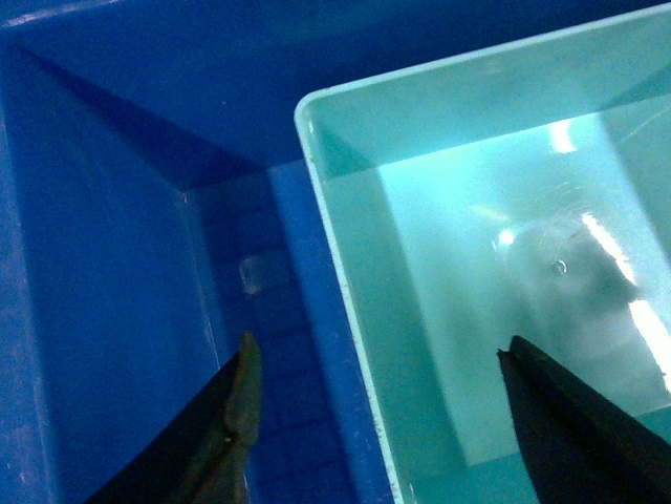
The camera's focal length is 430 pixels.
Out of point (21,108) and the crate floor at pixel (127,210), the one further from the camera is the crate floor at pixel (127,210).
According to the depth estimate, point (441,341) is 29.5 centimeters from the camera.
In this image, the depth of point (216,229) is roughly 31.2 centimeters.
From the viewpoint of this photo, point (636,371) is 28.9 centimeters away.
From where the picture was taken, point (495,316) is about 30.0 centimeters away.
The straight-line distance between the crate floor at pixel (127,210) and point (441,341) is 21.4 centimeters.
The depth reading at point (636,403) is 28.8 centimeters.
